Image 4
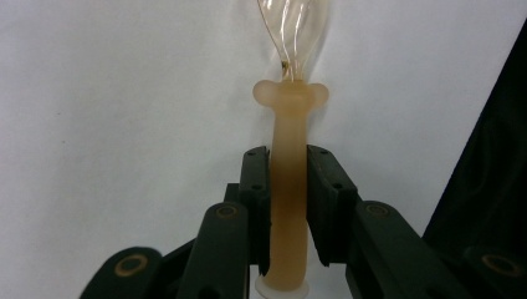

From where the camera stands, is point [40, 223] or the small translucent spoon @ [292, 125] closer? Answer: the small translucent spoon @ [292, 125]
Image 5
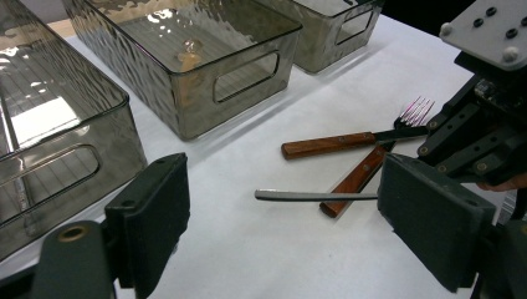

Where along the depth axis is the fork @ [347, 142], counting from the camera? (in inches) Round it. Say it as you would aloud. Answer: ten inches
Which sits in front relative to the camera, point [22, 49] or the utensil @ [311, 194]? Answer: the utensil @ [311, 194]
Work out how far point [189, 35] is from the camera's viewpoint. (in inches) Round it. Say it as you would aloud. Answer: fifteen inches
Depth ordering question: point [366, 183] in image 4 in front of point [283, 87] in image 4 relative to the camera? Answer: no
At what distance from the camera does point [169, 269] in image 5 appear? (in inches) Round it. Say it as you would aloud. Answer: seven inches
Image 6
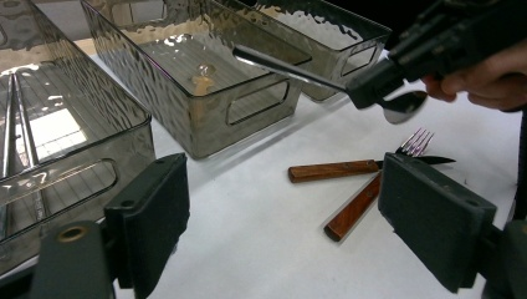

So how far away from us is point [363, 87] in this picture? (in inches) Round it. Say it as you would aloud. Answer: eight inches
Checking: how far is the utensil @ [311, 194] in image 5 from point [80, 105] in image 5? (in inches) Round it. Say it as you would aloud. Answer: ten inches
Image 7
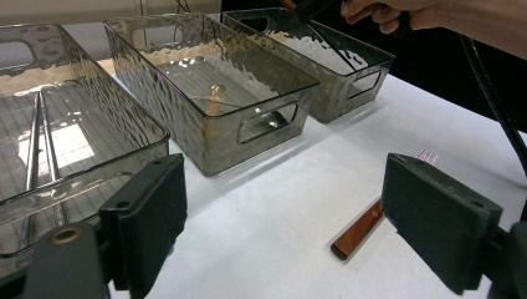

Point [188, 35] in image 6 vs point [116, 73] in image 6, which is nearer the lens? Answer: point [116, 73] in image 6
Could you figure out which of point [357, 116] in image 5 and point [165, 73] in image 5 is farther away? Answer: point [357, 116] in image 5
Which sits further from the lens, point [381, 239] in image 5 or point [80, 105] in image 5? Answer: point [80, 105] in image 5
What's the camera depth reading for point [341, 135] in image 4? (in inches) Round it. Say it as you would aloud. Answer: four inches
